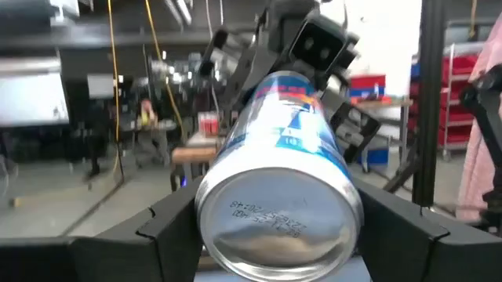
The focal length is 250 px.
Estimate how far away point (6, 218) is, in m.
2.481
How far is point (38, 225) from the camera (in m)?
2.303
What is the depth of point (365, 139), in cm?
26.5
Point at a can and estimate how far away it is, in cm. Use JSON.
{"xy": [279, 207], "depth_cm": 7.8}
